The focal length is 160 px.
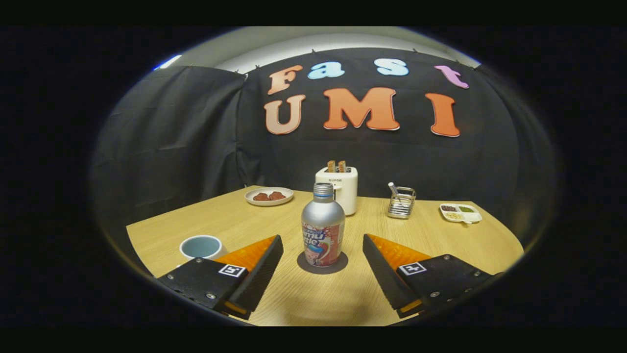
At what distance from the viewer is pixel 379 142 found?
26.25 inches

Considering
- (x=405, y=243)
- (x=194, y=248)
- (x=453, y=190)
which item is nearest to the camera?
(x=194, y=248)

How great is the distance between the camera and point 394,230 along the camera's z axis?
36.9 centimetres

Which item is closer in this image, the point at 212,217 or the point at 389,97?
the point at 212,217

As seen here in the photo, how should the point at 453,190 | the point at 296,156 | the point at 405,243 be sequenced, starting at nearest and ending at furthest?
the point at 405,243, the point at 453,190, the point at 296,156

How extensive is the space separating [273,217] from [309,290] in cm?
29.3

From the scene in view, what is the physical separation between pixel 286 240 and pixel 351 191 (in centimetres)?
24.7

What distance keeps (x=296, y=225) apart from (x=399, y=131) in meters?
0.61

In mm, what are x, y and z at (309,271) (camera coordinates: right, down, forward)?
(-15, 173, 235)

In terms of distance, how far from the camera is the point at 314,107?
729mm

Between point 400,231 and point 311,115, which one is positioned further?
point 311,115

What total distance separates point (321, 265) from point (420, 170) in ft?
2.09

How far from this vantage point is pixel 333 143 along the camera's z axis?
75.1cm

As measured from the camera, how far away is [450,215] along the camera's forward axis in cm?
37.3

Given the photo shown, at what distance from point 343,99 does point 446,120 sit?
0.51m

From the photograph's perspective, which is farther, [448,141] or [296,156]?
[296,156]

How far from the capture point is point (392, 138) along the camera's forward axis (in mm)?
637

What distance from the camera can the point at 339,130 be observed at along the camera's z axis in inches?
28.31

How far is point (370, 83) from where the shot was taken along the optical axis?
583mm

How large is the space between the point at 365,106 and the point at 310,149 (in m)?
0.37

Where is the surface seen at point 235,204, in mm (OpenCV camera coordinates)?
(-308, 92, 535)

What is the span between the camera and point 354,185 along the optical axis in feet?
1.53

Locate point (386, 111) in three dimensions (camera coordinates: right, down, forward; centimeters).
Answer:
(30.4, -36.9, 60.6)
